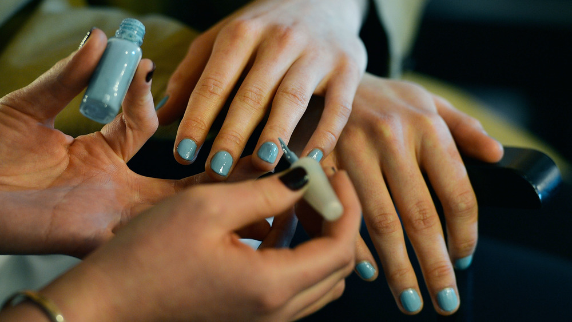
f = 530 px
distance from camera to the nail polish bottle at (x=114, y=73)? A rough figure will do. Say it as you would aloud.
Answer: twenty-eight centimetres
From the camera, how far is the nail polish brush? A rough figure will do. Say it as you would aloud.
Answer: twenty-eight centimetres
Depth reading at the spot at (x=4, y=248)? A rough figure will do. Say it as you would aloud.
Answer: thirty-one centimetres
Depth difference? the spot at (x=108, y=214) vs. the spot at (x=225, y=273). A rough figure will do. Say it as you would aloud.
Answer: seven centimetres
Depth estimate for the spot at (x=31, y=185), please. A rough figure will do. Say it as you would aloud.
Answer: thirty-three centimetres
